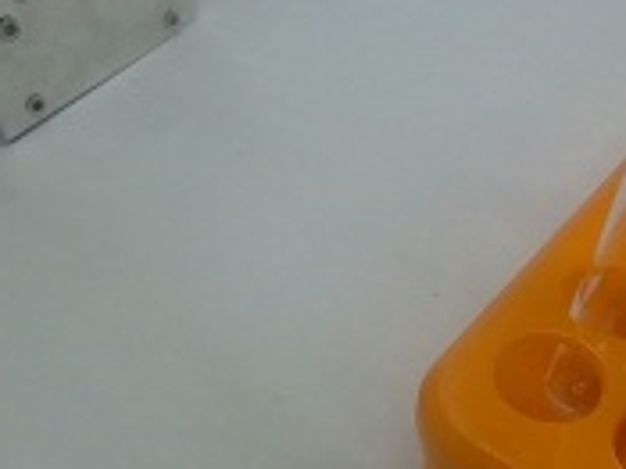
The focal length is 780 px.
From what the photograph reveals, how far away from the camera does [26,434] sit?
0.631ft

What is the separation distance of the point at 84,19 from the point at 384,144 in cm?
12.1

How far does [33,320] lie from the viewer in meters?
0.221

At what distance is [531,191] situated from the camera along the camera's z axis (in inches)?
9.51

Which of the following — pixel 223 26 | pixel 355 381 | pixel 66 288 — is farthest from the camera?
pixel 223 26

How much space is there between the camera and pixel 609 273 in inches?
5.53

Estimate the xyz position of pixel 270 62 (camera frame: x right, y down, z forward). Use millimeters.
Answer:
(-17, -66, 306)

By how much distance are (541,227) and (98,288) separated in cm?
13.1

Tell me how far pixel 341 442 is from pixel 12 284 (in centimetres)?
11.5

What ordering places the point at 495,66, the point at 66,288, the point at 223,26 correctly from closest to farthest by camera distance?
the point at 66,288
the point at 495,66
the point at 223,26

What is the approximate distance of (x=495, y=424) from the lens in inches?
5.13

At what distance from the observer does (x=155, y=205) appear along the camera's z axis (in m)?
0.252

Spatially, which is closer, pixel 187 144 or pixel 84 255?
pixel 84 255

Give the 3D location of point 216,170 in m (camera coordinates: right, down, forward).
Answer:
(-0.033, -0.021, 0.262)

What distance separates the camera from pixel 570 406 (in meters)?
0.136

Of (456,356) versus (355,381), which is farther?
(355,381)

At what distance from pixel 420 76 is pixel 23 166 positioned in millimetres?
146

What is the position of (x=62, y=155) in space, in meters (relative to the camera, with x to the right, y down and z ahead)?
(-0.090, -0.028, 0.276)

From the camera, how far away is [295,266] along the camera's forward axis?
0.227 m

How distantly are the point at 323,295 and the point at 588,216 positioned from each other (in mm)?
79

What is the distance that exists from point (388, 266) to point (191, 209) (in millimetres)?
68

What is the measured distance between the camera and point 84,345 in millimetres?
212

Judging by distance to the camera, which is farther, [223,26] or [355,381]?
[223,26]
